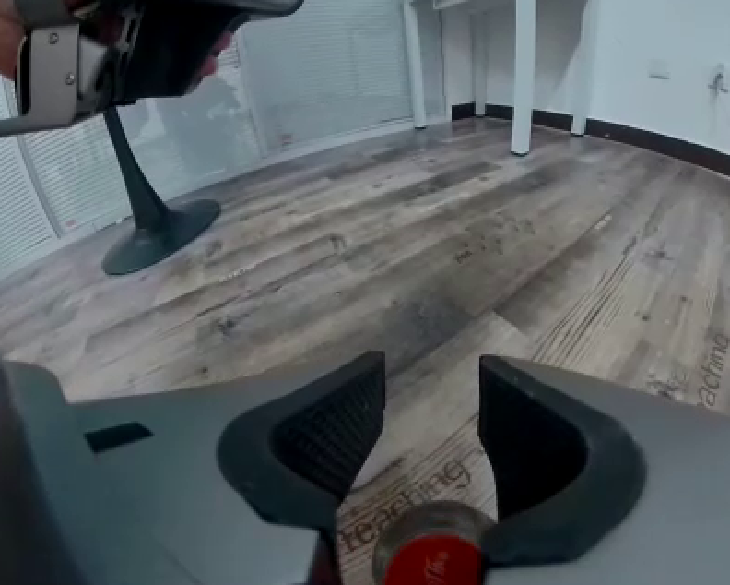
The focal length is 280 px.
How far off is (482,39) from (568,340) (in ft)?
5.86

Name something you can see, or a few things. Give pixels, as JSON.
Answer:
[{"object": "cap", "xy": [432, 582]}]

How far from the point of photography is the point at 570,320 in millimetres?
340

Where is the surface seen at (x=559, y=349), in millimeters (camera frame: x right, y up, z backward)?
(250, -90, -318)

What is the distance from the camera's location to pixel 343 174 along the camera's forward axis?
942 millimetres

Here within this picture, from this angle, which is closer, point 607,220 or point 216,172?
point 607,220

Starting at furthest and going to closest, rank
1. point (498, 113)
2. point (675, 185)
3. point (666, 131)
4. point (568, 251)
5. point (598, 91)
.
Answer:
point (498, 113) → point (598, 91) → point (666, 131) → point (675, 185) → point (568, 251)

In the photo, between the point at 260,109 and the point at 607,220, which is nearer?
the point at 607,220

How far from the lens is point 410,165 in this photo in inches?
36.18

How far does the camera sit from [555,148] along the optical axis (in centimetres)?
84.5

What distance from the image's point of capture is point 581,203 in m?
0.53

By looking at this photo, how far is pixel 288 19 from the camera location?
860mm

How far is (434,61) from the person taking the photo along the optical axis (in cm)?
118.2

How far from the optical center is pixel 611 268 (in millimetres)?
375

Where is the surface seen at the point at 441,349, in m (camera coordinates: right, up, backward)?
(0.100, -0.080, -0.372)

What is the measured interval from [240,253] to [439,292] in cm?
47.1

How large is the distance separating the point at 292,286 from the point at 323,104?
1088 mm

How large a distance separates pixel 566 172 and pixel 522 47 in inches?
18.12
